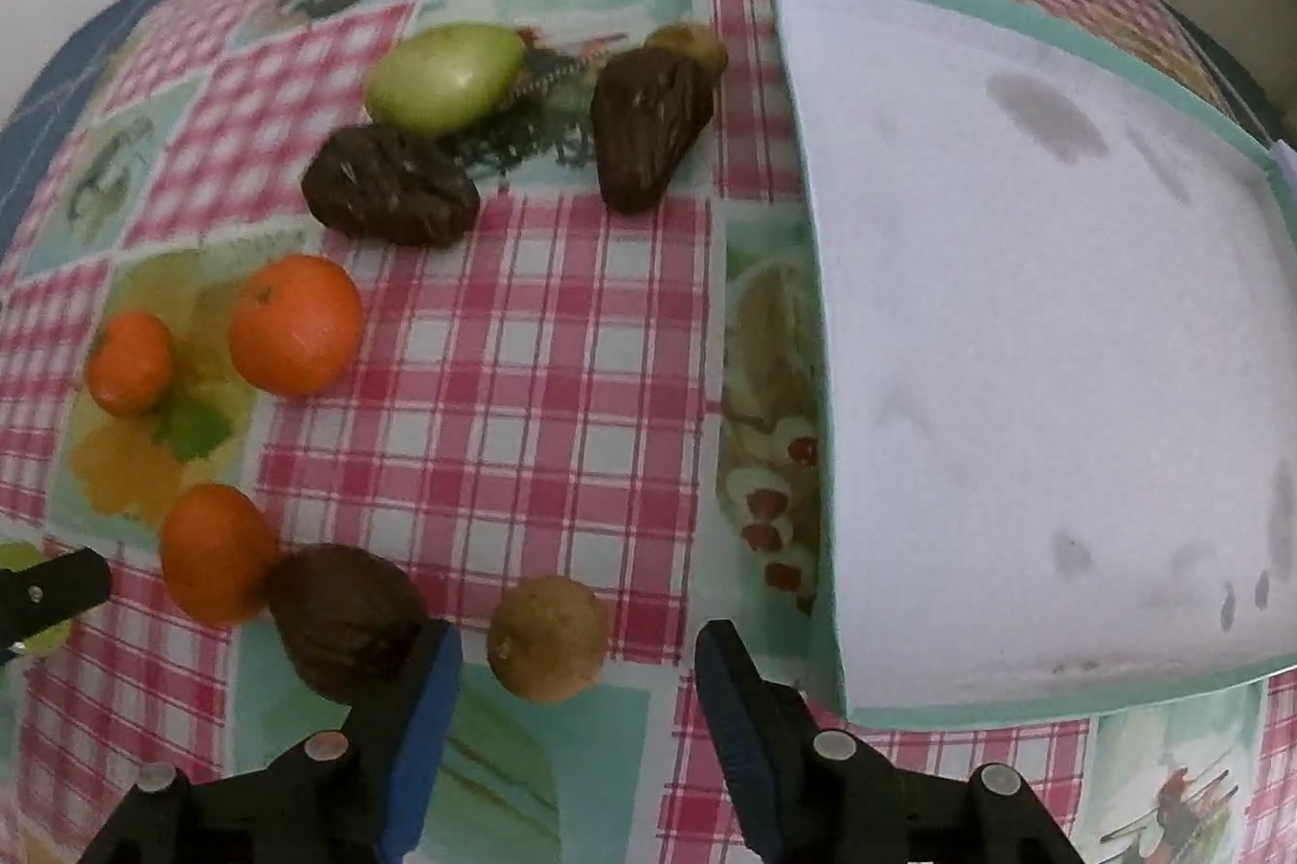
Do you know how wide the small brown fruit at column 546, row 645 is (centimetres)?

My estimate is 2.4 centimetres.

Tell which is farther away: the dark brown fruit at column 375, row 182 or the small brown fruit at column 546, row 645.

The more distant is the dark brown fruit.

